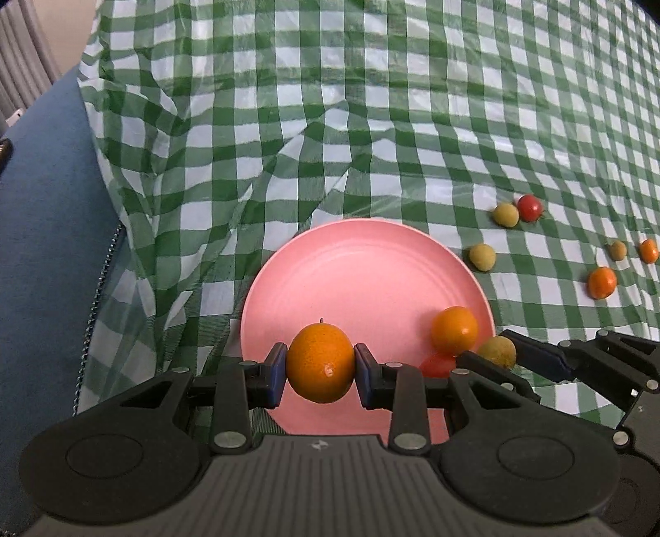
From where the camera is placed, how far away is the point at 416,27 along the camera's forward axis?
0.315 metres

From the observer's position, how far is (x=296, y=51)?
334mm

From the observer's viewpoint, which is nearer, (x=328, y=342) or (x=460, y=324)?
(x=328, y=342)

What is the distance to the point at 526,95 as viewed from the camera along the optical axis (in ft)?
1.110

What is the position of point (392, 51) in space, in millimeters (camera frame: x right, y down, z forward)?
(100, -314, 338)

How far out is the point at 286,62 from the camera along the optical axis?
0.341 m

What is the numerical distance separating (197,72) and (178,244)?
0.241m

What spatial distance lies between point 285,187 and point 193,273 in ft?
0.426

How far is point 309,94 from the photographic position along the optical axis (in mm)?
364

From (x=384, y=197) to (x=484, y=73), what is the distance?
11.33 inches

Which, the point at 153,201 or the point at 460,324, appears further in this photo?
the point at 153,201

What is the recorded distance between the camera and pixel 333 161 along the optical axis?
0.329 m

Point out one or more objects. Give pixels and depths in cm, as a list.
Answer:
- red cherry tomato (437, 366): 20.6 cm
- pink plate (363, 269): 26.1 cm
- orange kumquat (321, 362): 12.4 cm
- green checked cloth (371, 124): 36.3 cm

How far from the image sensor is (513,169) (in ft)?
1.104

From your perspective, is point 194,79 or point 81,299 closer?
point 81,299

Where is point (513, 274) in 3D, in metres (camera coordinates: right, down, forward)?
(0.196, -0.001, 0.269)

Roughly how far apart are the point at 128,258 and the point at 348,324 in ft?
0.684

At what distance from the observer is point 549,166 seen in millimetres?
342
